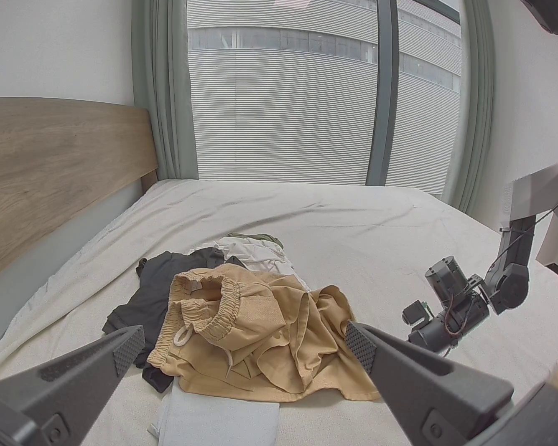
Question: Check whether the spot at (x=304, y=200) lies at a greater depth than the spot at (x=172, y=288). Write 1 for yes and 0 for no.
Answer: 1

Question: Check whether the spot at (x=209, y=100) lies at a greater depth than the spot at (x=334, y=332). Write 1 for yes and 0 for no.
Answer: 1

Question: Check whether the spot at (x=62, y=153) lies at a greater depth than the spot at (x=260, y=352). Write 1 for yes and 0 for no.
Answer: 1

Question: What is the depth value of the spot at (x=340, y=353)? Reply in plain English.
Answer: In camera coordinates, the spot at (x=340, y=353) has a depth of 13.3 inches.

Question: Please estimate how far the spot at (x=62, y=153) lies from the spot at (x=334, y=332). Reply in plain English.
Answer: Measured in 3D, the distance from the spot at (x=62, y=153) to the spot at (x=334, y=332) is 34.0 inches.

